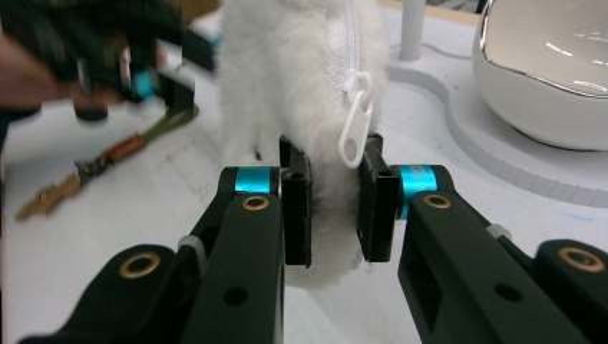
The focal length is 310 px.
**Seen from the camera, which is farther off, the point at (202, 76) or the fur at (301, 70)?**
point at (202, 76)

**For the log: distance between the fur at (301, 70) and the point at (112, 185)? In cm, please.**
24

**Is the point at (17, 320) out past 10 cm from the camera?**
yes

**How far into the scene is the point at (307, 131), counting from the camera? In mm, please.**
106

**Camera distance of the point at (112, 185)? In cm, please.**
28

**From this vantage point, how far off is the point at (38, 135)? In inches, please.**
14

